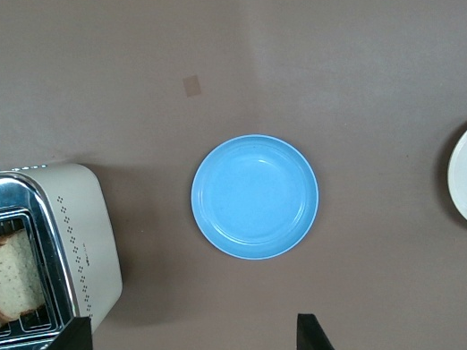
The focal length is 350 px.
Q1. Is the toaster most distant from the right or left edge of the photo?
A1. right

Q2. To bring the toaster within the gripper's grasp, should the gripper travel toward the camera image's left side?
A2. yes

